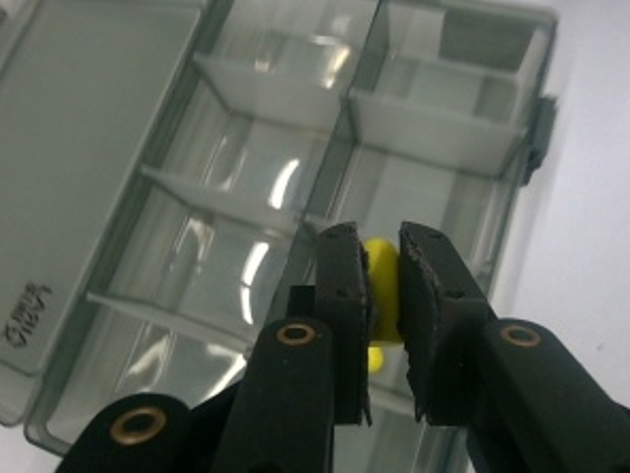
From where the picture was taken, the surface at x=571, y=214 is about 18.2 centimetres away.
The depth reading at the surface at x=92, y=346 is 17.0 centimetres.
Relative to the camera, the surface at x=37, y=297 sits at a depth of 19.5 centimetres.
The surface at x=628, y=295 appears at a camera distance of 17.2 centimetres.
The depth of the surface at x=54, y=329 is 18.7 centimetres.
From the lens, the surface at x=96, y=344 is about 17.0 centimetres away.
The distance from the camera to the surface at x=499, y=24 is 17.0 centimetres.
